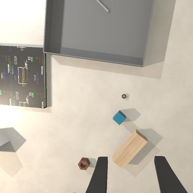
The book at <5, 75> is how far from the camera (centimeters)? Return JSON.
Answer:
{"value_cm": 39.8}
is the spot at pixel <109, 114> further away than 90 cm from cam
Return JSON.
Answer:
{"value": false}
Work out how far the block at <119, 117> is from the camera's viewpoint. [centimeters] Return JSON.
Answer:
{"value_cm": 34.0}
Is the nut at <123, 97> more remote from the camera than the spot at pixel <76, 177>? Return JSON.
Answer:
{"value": false}
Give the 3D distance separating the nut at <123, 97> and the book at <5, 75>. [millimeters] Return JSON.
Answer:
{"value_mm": 296}
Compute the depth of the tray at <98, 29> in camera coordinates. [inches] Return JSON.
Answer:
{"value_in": 13.3}
